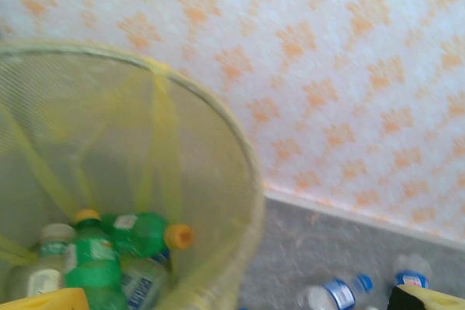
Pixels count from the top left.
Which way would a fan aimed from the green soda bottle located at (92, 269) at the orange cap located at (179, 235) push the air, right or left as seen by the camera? Right.
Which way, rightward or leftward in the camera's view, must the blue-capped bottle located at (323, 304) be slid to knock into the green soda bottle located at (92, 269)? Leftward.
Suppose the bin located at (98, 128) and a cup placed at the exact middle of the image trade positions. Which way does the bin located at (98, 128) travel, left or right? Right.
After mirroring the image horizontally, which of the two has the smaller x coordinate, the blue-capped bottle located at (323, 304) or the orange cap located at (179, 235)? The blue-capped bottle.
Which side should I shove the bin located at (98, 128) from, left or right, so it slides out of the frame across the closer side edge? Right.
